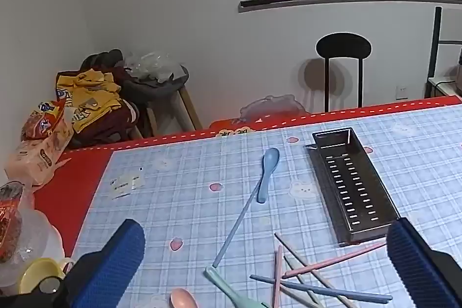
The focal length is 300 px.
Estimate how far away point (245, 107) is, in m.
1.573
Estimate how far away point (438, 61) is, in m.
1.546
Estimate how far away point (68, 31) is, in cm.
106.6
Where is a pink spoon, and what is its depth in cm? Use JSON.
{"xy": [183, 301], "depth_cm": 41.2}
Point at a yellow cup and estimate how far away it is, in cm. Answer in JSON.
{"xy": [43, 268], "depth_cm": 38.8}
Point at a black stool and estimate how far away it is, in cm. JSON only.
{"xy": [341, 44], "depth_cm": 127.2}
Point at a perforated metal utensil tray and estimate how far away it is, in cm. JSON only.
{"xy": [365, 206], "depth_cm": 55.2}
